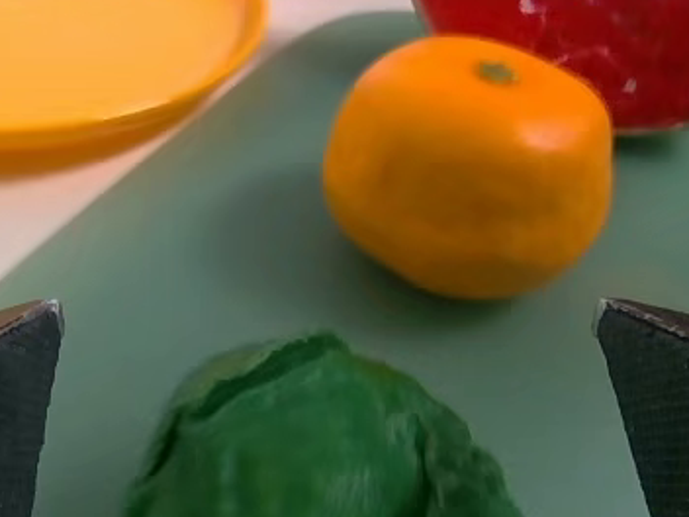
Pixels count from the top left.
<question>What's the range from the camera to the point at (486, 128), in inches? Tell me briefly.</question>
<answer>Along the camera's viewing axis, the point at (486, 128) is 6.8 inches out.</answer>
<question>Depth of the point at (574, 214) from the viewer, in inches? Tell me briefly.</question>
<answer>The point at (574, 214) has a depth from the camera of 7.2 inches.</answer>
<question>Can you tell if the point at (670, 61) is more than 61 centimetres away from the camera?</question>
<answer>no</answer>
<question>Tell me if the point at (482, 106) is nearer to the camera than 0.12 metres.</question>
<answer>no</answer>
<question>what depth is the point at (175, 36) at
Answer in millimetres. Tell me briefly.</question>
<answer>The distance between the lens and the point at (175, 36) is 291 millimetres.</answer>
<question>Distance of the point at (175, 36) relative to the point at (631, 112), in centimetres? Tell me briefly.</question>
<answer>The point at (175, 36) lies at a distance from the point at (631, 112) of about 16.6 centimetres.</answer>
